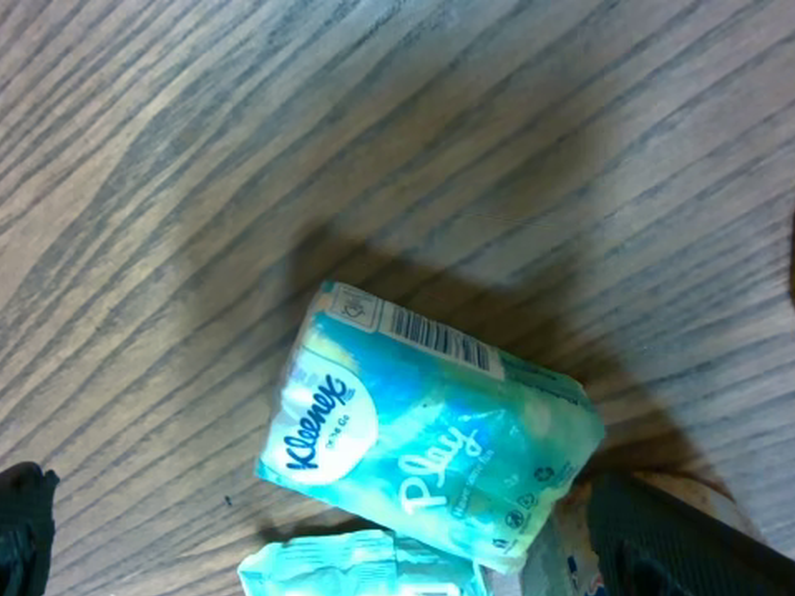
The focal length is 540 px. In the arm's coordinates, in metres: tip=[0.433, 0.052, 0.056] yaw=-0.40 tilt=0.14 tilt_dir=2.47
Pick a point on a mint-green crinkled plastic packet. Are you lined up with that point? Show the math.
Mint-green crinkled plastic packet: at (432, 434)
Going straight down, the gripper lands at: (353, 390)
Error right in the image ≈ 0.019 m
Error up in the image ≈ -0.011 m
Image right, in the arm's axes = (cos(yaw), sin(yaw)) = (cos(-0.40), sin(-0.40)) = (0.921, -0.389)
Image up, in the arm's axes = (-sin(yaw), cos(yaw)) = (0.389, 0.921)
Move = error right · image right + error up · image up = 0.019 · (0.921, -0.389) + (-0.011) · (0.389, 0.921) = (0.013, -0.018) m
New position = tip + move = (0.433, 0.052) + (0.013, -0.018) = (0.446, 0.034) m
Distance to move = √(0.013² + (-0.018)²) = 0.022 m
Lined up (within 0.02 m)? 0.022 ≥ 0.02, so no
